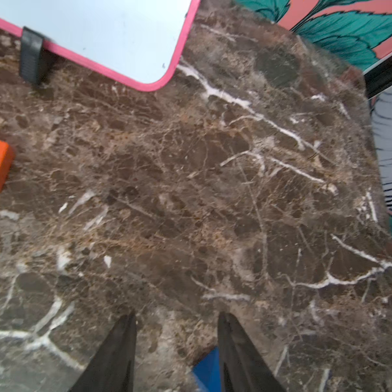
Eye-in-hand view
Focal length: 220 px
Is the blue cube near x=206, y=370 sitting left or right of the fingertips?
right
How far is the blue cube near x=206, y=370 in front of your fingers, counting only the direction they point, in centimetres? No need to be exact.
4 cm
